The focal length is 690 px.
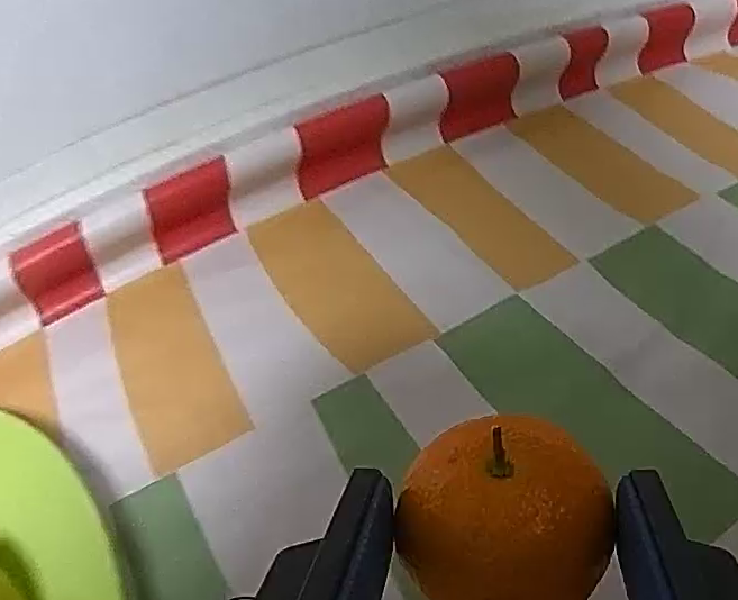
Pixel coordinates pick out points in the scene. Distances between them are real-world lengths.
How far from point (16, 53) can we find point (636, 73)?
1.058 ft

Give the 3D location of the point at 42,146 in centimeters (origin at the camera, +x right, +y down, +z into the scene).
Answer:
(-14.2, -6.4, 26.6)

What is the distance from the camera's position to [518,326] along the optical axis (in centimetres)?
23.6

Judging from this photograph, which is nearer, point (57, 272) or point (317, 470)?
point (317, 470)

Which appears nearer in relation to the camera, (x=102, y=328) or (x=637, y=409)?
(x=637, y=409)

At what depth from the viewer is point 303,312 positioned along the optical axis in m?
0.260

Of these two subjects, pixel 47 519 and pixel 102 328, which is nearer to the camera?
pixel 47 519

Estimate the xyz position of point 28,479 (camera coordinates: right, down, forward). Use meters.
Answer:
(-0.113, 0.056, 0.201)

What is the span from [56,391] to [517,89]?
25.6 cm

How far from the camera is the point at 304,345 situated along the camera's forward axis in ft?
0.812

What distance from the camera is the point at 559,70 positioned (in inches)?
13.23

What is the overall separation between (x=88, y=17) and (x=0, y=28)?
3.7cm

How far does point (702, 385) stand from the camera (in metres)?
0.202

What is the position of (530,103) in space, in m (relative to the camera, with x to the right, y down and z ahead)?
(0.082, -0.103, 0.342)

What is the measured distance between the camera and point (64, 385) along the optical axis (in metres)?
0.254

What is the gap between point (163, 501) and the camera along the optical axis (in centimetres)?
20.7

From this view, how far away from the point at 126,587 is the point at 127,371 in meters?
0.090

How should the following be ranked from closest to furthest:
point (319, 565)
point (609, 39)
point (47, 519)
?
point (319, 565), point (47, 519), point (609, 39)

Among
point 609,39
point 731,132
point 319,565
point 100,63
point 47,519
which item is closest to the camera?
point 319,565

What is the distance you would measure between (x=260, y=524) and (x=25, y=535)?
7.8 cm

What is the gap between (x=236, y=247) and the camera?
0.298 m

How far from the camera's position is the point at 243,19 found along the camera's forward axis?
278 mm

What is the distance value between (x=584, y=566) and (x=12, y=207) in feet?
0.876
